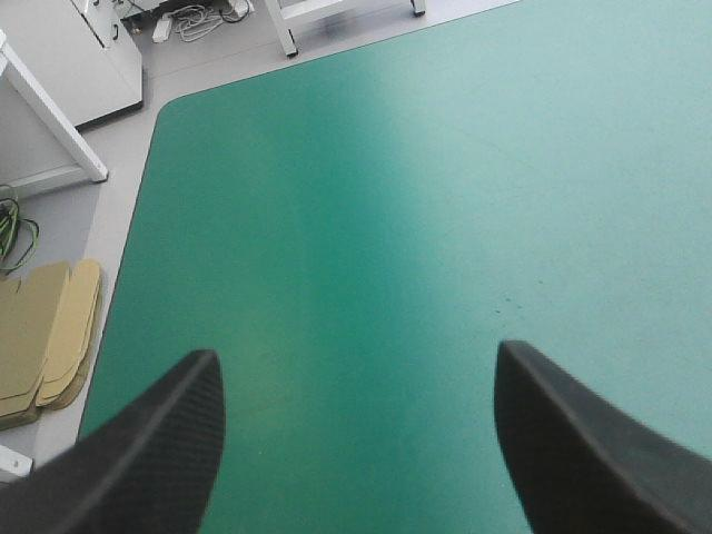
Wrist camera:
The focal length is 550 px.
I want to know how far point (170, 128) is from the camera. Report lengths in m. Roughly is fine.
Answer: 0.73 m
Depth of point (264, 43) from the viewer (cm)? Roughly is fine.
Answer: 253 cm
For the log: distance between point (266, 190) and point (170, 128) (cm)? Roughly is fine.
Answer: 22 cm
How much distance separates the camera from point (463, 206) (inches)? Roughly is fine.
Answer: 20 in
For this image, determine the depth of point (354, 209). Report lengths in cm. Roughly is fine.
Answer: 54 cm
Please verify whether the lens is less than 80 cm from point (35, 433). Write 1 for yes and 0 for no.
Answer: 0
